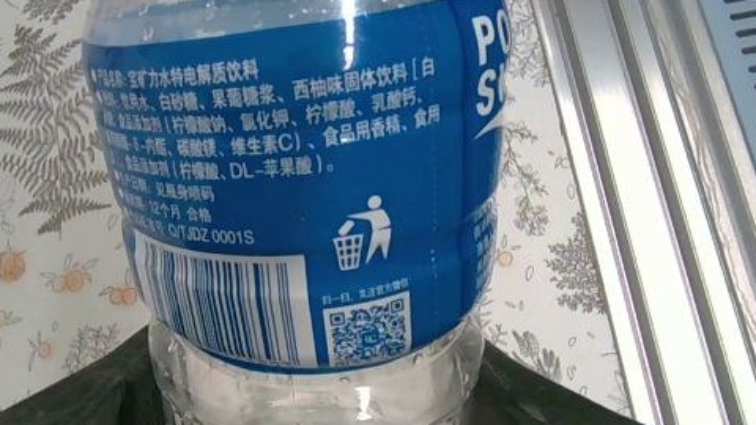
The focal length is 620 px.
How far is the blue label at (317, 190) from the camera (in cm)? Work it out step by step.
True span ~ 4.6 cm
Opposite edges: (295, 27), (341, 366)
Span in the image = sqrt((341 - 295)**2 + (366 - 27)**2) = 342 px
Depth = focal length * true span / span in the image = 620 * 4.6 / 342 = 8.3 cm
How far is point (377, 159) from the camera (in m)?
0.079
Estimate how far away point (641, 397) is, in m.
0.298
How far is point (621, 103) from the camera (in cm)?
34.0
